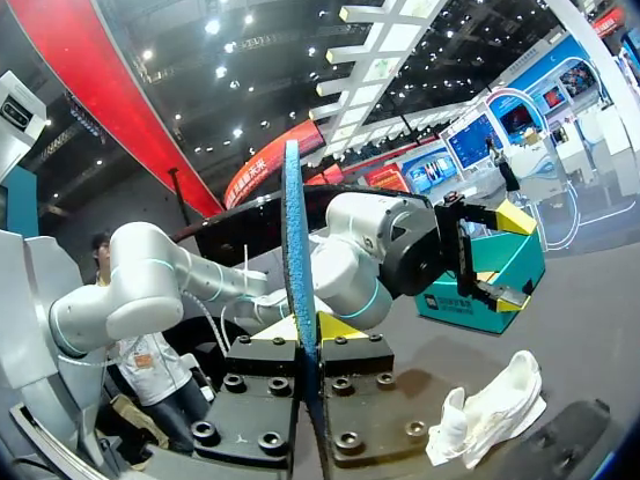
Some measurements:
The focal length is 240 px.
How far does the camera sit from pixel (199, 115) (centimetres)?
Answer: ~502.4 cm
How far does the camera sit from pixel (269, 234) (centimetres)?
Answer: ~265.4 cm
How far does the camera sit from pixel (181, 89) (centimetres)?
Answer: ~412.4 cm
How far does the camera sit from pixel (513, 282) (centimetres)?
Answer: ~44.9 cm
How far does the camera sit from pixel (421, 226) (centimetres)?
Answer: ~27.2 cm
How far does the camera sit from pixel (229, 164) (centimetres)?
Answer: ~687.7 cm
